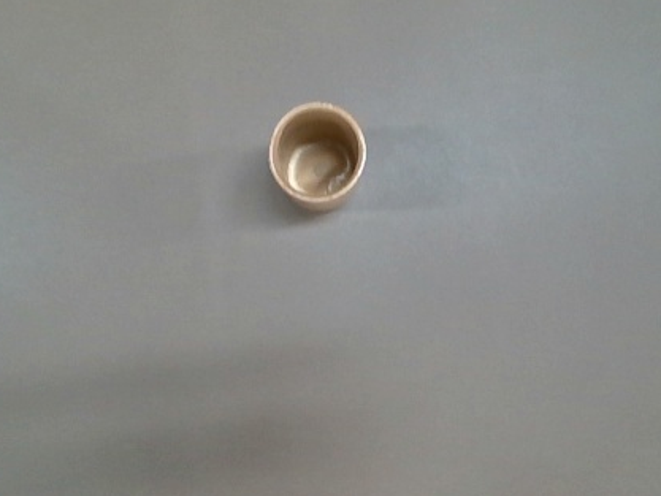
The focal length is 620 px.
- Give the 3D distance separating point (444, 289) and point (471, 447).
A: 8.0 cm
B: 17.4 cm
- B
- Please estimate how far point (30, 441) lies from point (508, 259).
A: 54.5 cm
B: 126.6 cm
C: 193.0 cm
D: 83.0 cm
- A
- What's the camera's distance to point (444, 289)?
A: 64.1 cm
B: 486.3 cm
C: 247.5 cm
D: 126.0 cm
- A
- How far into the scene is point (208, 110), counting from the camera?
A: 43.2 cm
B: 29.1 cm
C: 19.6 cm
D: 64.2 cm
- D
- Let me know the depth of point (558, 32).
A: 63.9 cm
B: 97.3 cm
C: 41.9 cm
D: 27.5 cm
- A
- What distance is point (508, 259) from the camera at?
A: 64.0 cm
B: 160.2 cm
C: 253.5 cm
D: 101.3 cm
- A
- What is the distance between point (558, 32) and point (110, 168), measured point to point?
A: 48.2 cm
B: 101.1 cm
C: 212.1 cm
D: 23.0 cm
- A
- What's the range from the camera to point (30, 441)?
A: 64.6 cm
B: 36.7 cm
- A
